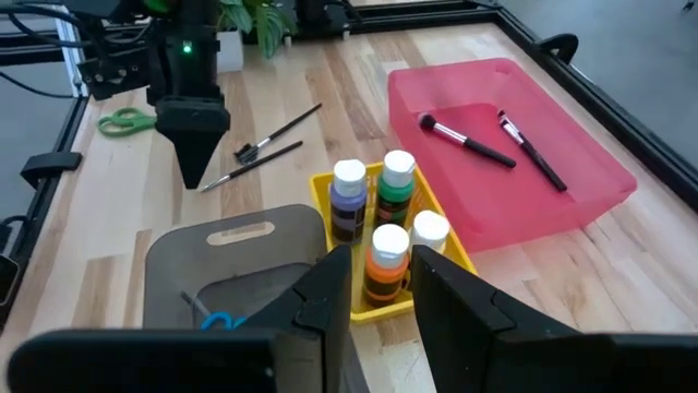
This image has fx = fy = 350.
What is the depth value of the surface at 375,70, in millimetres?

Roughly 592 mm

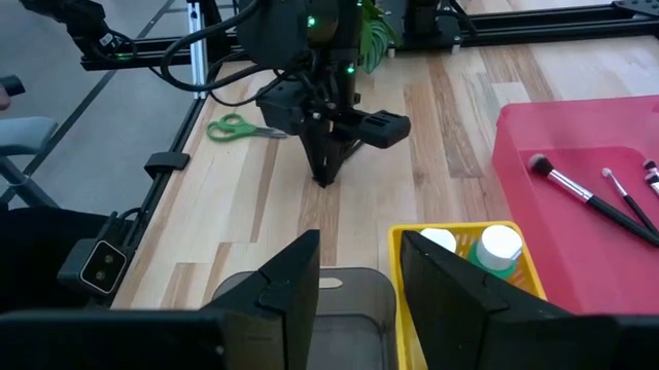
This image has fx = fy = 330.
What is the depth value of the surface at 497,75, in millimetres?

Roughly 518 mm

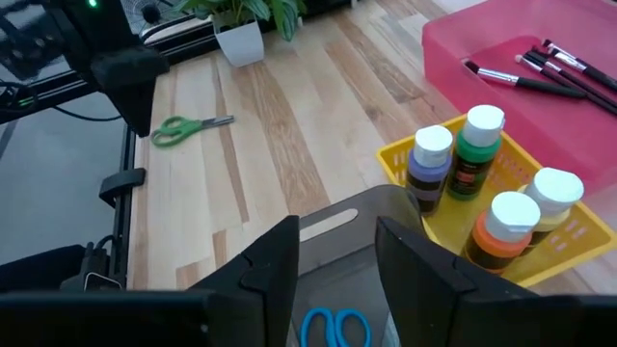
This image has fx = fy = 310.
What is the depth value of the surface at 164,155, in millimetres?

Roughly 435 mm

